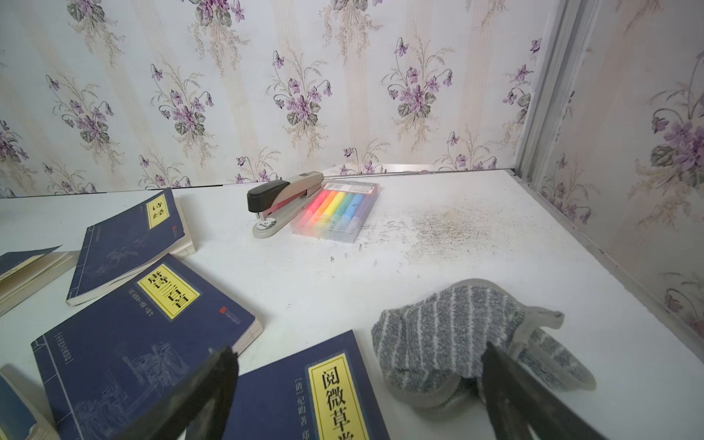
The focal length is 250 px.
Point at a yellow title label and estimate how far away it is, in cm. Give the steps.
Position in the image: (338, 411)
Edge pixels: (314, 407), (357, 396)
Size in pixels = √((357 − 314)² + (407 − 396)²) = 44 px
Real size ≈ 3.2 cm
Depth = focal length × real size ÷ size in pixels = 250 × 3.2 ÷ 44 = 18.2 cm
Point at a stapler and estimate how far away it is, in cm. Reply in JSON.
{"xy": [277, 199], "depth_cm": 36.5}
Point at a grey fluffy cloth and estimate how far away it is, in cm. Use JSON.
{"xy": [431, 336], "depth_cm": 17.6}
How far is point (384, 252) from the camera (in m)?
0.31
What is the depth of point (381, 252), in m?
0.31
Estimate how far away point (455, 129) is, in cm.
48.2
